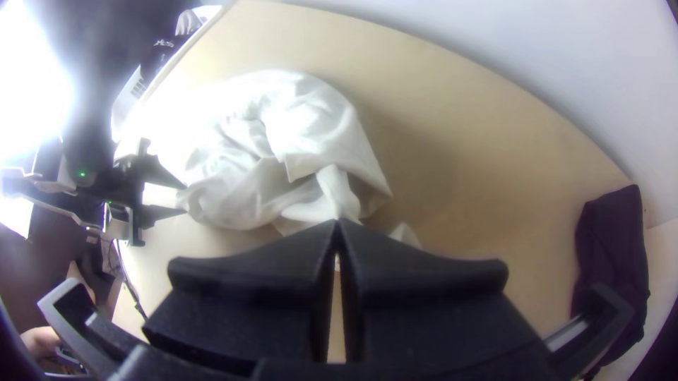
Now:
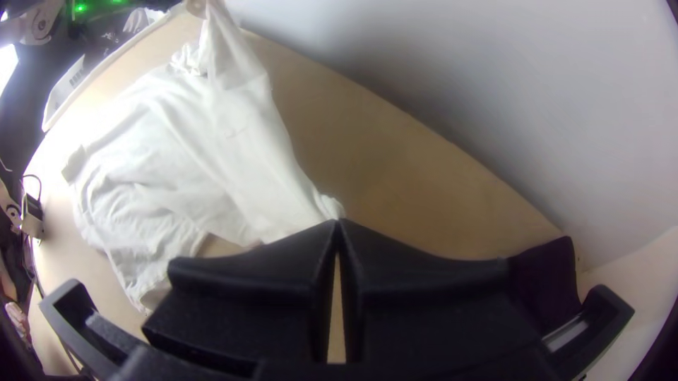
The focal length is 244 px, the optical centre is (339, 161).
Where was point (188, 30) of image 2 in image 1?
[249, 18]
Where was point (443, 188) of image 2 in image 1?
[526, 134]
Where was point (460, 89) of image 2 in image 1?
[526, 39]
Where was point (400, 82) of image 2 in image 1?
[469, 36]
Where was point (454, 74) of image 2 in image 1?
[518, 24]
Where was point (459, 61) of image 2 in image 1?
[521, 11]
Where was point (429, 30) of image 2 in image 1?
out of view
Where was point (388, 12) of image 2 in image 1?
out of view
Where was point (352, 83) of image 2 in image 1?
[428, 42]
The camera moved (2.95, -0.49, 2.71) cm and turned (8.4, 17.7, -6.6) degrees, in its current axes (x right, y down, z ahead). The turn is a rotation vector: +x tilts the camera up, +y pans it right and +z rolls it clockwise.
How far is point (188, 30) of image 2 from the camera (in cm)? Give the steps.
Match in image 1: (249, 18)
Lens distortion: too large to triangulate
Depth ≈ 46.5 cm
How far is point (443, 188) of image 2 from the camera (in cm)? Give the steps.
Match in image 1: (526, 134)
Lens distortion: too large to triangulate
Depth ≈ 32.2 cm
